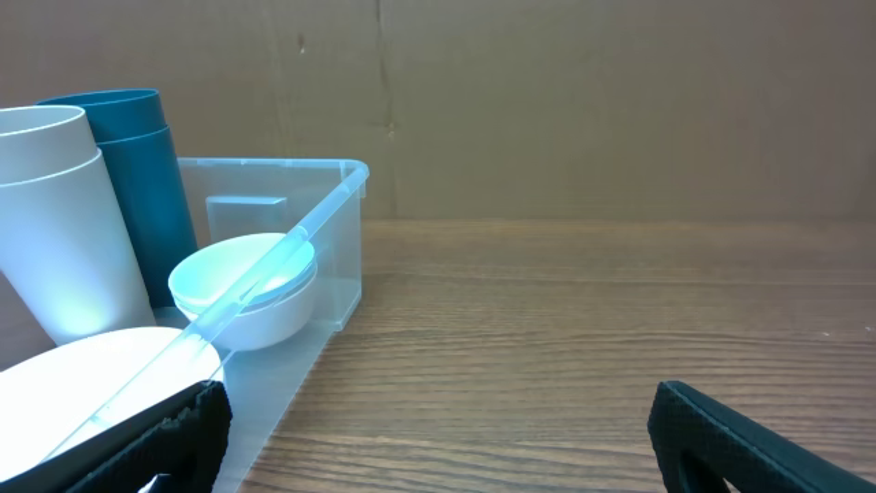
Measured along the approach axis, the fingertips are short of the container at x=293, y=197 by 13.9 inches.
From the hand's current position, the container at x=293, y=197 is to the left.
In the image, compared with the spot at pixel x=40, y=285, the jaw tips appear lower.
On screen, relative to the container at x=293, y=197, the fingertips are lower.
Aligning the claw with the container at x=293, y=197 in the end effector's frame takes 5.7 inches left and 2.8 inches down.
